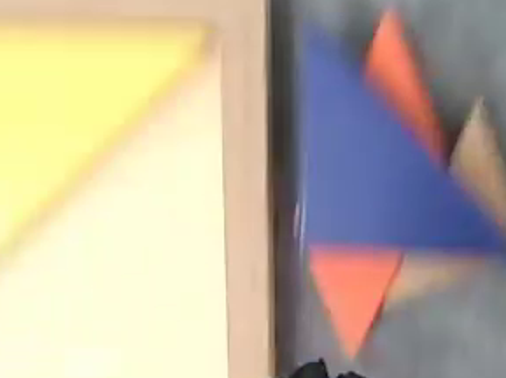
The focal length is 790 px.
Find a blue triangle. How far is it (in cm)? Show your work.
Pixel: (375, 189)
Endpoints: (304, 232), (413, 137)
Span in pixels = √((413 − 304)² + (232 − 137)²) = 145 px
Physical span ≈ 3.1 cm
Depth = focal length × physical span ÷ span in pixels = 790 × 3.1 ÷ 145 = 16.9 cm
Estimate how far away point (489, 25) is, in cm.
17.2
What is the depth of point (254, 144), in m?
0.172
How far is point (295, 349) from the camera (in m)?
0.187
